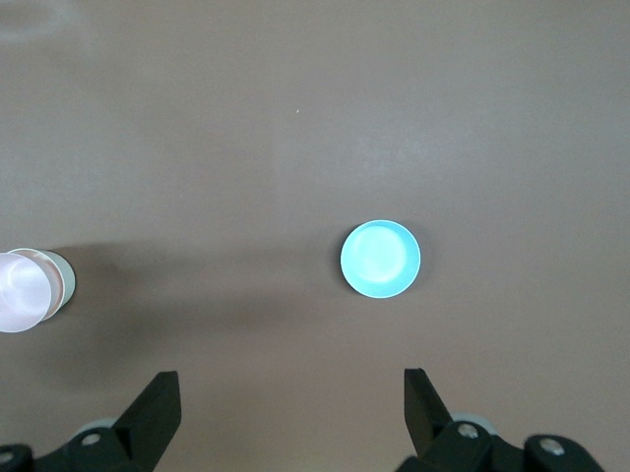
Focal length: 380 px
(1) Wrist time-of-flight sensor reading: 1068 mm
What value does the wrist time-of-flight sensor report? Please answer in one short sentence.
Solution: The wrist time-of-flight sensor reports 1068 mm.
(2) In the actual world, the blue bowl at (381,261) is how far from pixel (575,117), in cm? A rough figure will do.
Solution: 37
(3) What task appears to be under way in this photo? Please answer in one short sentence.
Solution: The robot appears to be preparing to pick up or move an object on the flat surface.
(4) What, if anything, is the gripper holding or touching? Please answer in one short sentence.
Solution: The gripper does not appear to be holding or touching anything.
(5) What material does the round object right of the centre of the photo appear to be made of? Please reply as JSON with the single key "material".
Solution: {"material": "plastic"}
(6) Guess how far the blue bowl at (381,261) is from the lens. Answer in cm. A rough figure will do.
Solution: 61
